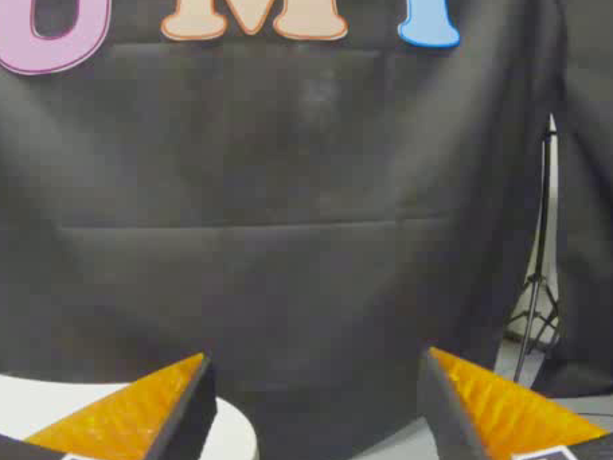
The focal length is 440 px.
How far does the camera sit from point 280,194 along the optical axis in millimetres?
880

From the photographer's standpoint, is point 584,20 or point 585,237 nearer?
point 584,20

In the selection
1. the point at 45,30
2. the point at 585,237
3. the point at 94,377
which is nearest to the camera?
the point at 45,30

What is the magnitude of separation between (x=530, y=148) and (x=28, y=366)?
4.584ft

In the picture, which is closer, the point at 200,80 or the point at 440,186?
the point at 200,80

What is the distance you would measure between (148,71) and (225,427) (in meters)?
0.730

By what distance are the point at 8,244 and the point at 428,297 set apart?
3.108 ft

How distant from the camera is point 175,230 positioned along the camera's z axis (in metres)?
0.846

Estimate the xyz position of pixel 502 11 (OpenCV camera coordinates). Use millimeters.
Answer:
(483, -607, 881)

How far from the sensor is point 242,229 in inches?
34.52

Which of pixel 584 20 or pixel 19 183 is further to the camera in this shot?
pixel 584 20

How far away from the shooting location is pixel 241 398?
959mm

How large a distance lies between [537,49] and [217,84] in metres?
0.847

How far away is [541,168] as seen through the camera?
1085mm

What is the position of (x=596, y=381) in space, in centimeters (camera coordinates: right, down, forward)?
(95.1, 60.5, 115.9)

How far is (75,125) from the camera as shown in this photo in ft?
2.475

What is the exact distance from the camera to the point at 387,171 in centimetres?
92.3

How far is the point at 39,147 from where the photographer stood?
2.447 ft

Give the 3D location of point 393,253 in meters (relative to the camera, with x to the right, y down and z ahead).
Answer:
(0.191, 0.062, 0.963)

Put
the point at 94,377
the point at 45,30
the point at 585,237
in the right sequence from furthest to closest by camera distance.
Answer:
the point at 585,237 > the point at 94,377 > the point at 45,30

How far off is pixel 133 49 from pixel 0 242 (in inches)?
20.94

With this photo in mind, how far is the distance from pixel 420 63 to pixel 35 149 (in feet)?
2.779

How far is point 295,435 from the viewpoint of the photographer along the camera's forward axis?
101.7 cm
